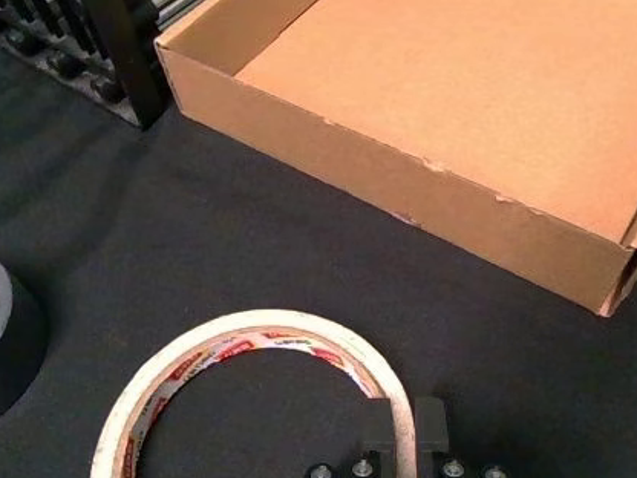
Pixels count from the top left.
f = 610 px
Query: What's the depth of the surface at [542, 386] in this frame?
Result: 185 millimetres.
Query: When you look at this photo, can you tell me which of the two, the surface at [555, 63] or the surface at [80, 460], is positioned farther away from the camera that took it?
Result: The surface at [555, 63].
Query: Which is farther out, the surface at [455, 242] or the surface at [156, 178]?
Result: The surface at [156, 178].
